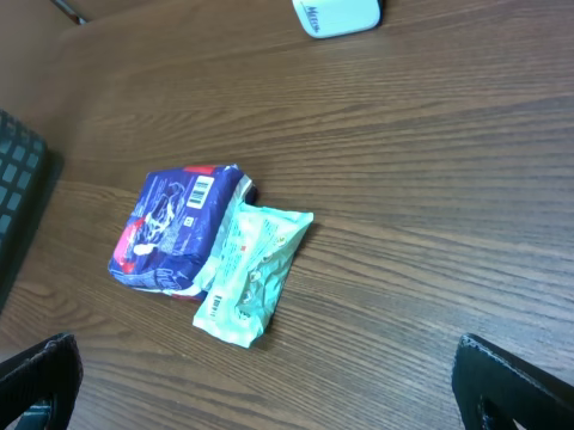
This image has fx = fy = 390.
Operator: Hey, how wide's the teal packet located at (266, 232) (inches)? Tell me briefly.
Robot: Somewhere near 2.3in.
Operator: depth from camera for the teal packet located at (266, 232)
Give it in inches. Tell me briefly.
Robot: Maybe 13.4in.
Operator: how far between the purple bag located at (168, 250) and the teal packet located at (266, 232)
Give it in inches. Tell me briefly.
Robot: roughly 3.7in
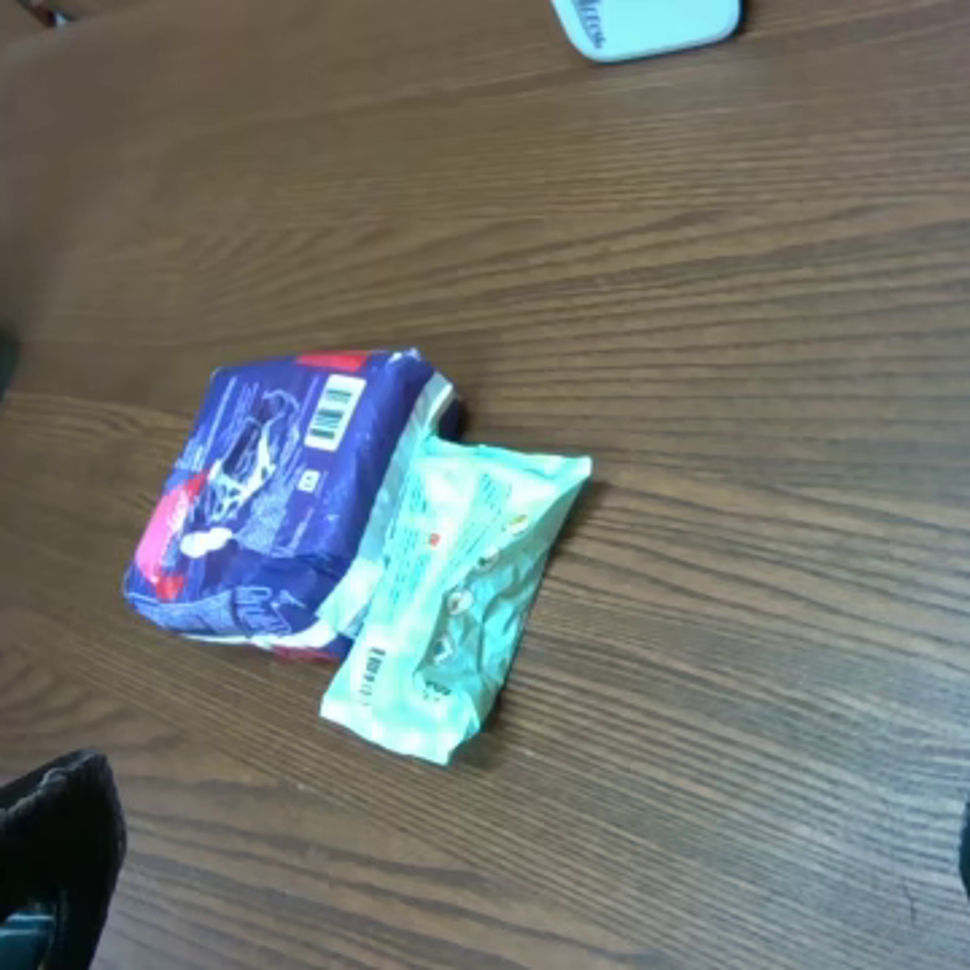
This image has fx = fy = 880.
Operator: depth from camera for the teal packet located at (486, 497)
Give it in inches. Tell me briefly.
Robot: Maybe 13.3in.
Operator: how far between the purple bag located at (254, 569) and the teal packet located at (486, 497)
Give it in inches. Tell me briefly.
Robot: roughly 3.8in
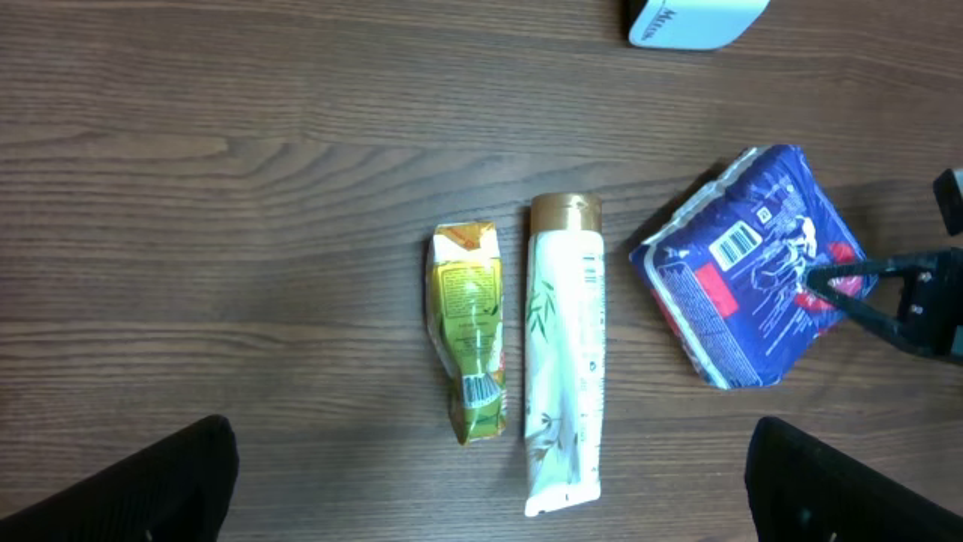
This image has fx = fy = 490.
Operator: depth from camera for the tube located at (566, 246)
Give it in inches. Tell me briefly.
Robot: Maybe 12.2in.
Operator: how far between the purple bag located at (757, 228) and the tube located at (566, 246)
Give it in inches. Tell me briefly.
Robot: roughly 5.0in
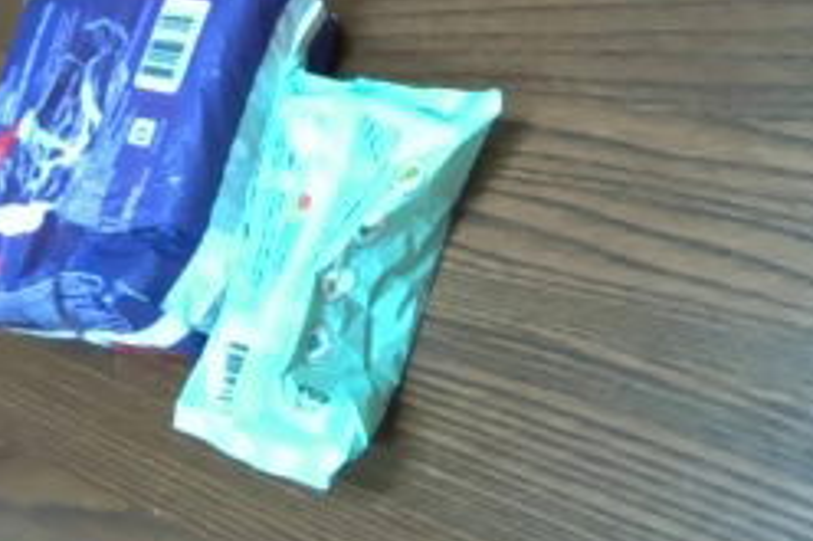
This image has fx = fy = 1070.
Operator: depth from camera for the purple packet located at (93, 218)
Give it in inches. Tell me briefly.
Robot: Maybe 13.2in.
Operator: how far between the purple packet located at (93, 218) and the teal packet located at (375, 142)
Give it in inches. Tell me briefly.
Robot: roughly 3.7in
